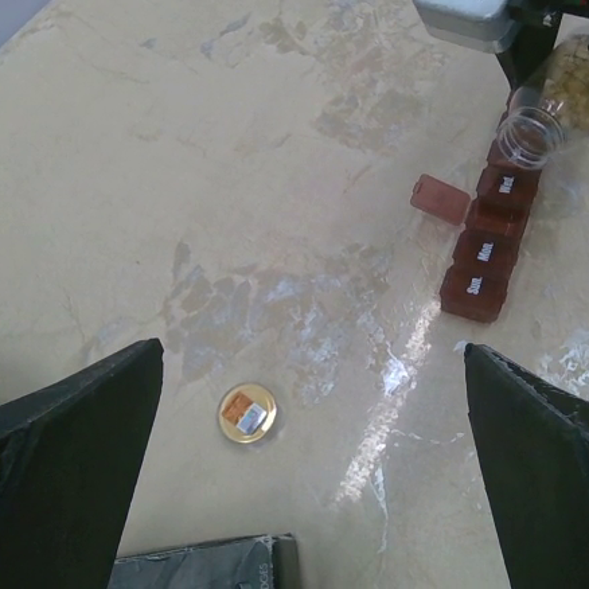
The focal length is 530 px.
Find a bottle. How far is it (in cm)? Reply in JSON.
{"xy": [554, 110], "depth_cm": 29.9}
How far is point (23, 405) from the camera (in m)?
0.095
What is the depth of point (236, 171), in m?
0.442
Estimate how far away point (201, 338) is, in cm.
37.1
